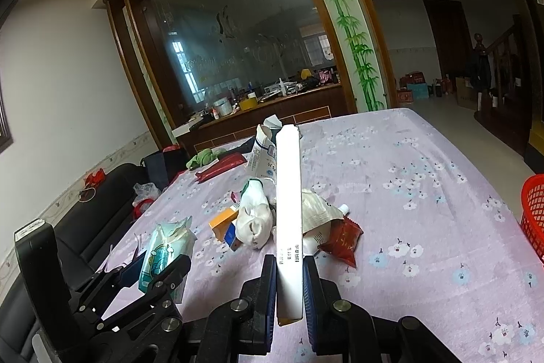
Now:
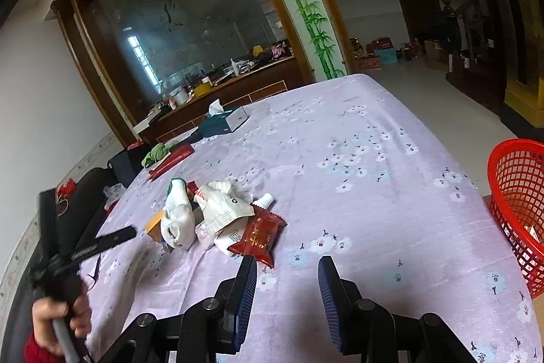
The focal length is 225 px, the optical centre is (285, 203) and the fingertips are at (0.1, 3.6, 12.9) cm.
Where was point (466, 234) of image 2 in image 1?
[507, 245]
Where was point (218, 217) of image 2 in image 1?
[313, 217]
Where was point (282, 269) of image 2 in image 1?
[365, 269]
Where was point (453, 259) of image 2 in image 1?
[500, 262]
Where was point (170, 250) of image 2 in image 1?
[235, 249]
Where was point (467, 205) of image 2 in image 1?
[506, 224]
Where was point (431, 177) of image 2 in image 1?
[479, 202]
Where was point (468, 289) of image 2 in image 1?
[512, 284]
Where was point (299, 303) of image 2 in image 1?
[384, 298]
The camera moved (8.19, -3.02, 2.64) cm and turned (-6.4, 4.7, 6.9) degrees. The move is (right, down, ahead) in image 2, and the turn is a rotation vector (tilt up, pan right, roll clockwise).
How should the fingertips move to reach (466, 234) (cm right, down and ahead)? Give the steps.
In image 1: (507, 245)
Lens distortion: noticeable, but triangulation still works here
With the camera's turn undone = (507, 245) rotated by (6.4, -4.7, -6.9) degrees = (473, 194)
Disparity in y = 194 - 234 = -40 px
Pixels from centre = 194 - 203 = -9 px
Depth = (focal length × move down - pixels from centre × move ahead) / disparity = (225 × (-3.02) - (-9) × 2.64) / (-40) = (-679.5 - (-23.76)) / (-40) = -655.74 / (-40) = 16.4 cm
Right of the camera ≈ 17.5 cm
Down from the camera ≈ 3.0 cm
From the fingertips = (right, down, depth) - fingertips = (17.5, 3.0, 16.4) - (0.1, 3.6, 12.9) = (17.4, -0.6, 3.5) cm
Between the fingers? no
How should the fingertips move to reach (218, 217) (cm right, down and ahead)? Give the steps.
In image 1: (313, 217)
Lens distortion: small
With the camera's turn undone = (313, 217) rotated by (6.4, -4.7, -6.9) degrees = (294, 190)
Disparity in x = 294 - 218 = 76 px
Pixels from centre = 294 - 285 = 9 px
Depth = (focal length × move right - pixels from centre × move ahead) / disparity = (225 × 8.19 - 9 × 2.64) / 76 = (1842.75 - 23.76) / 76 = 1818.99 / 76 = 23.9 cm
Right of the camera ≈ -7.4 cm
Down from the camera ≈ 1.6 cm
From the fingertips = (right, down, depth) - fingertips = (-7.4, 1.6, 23.9) - (0.1, 3.6, 12.9) = (-7.5, -2.0, 11.0) cm
Between the fingers? no
